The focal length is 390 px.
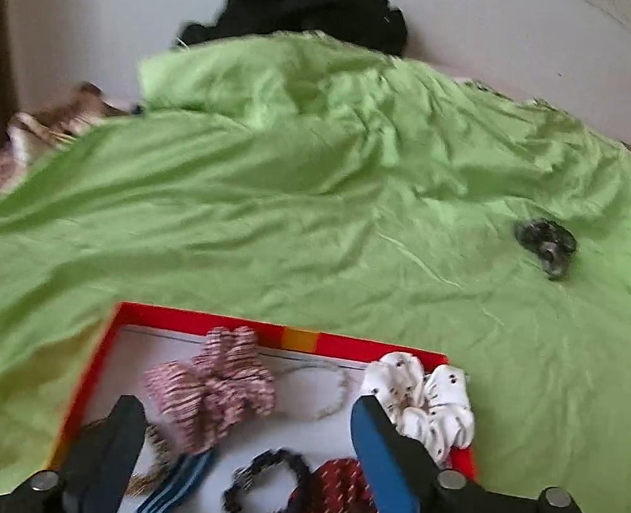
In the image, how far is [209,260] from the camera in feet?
1.169

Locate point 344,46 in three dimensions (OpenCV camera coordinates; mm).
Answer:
(61, -349, 579)

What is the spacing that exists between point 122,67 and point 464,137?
0.785m

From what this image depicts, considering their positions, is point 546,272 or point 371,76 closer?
point 546,272

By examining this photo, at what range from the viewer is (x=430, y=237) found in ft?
1.566

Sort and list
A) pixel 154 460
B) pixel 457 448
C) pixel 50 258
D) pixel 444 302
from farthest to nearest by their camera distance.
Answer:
pixel 444 302, pixel 50 258, pixel 457 448, pixel 154 460

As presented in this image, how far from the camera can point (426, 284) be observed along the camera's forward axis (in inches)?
16.02

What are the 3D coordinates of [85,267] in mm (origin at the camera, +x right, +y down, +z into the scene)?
(-203, 6, 302)

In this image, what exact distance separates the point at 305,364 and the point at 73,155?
0.407m

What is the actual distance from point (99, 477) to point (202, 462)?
160mm

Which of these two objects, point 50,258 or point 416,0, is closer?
point 50,258

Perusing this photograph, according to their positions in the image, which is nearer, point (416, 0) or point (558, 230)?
point (558, 230)

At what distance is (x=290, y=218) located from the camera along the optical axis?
1.461ft

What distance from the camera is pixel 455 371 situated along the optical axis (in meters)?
0.261

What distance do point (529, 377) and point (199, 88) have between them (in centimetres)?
59.1

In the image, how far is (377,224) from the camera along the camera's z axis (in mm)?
484

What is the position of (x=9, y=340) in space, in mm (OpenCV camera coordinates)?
(-234, 60, 225)

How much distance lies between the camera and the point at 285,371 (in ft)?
0.913

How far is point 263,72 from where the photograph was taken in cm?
54.2

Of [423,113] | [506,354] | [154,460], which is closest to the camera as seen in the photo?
[154,460]

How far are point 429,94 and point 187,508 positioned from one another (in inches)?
23.63

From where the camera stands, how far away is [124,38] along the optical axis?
74.8 centimetres

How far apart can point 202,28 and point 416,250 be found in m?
0.562
